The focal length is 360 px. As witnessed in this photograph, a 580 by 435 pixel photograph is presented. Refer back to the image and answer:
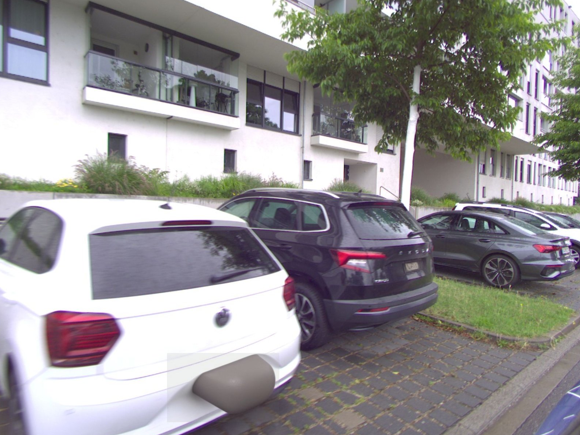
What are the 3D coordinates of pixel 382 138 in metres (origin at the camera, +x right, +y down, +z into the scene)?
(2.19, -1.80, 8.57)

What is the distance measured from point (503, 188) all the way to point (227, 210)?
35.9 meters

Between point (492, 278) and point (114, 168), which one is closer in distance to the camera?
point (492, 278)

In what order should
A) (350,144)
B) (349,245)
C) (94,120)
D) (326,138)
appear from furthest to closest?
(350,144) > (326,138) > (94,120) > (349,245)

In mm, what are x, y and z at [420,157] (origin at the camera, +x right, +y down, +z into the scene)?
(11784, -5181, 32629)

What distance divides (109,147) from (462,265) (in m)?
10.3

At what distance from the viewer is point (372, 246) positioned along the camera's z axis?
3398mm

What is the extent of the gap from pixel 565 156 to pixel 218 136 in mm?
15117

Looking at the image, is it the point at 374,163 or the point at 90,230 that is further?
the point at 374,163

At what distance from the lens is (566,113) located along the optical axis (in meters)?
17.2

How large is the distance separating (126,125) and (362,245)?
10.1 m

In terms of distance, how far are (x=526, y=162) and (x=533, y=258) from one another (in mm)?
35964

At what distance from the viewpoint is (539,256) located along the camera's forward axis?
671 centimetres

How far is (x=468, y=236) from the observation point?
7608 millimetres

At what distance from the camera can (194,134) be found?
12631 mm

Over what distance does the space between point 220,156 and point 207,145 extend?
2.00 ft

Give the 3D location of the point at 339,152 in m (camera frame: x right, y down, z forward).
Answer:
(2.39, -3.02, 17.51)

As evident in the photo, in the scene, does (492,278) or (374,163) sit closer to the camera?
(492,278)

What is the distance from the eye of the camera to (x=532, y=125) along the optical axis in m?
28.1

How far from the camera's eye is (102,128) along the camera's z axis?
1071 centimetres

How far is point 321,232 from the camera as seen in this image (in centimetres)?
367

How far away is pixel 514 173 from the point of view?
3435cm

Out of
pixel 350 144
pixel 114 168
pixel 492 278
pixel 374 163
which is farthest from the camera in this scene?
pixel 374 163
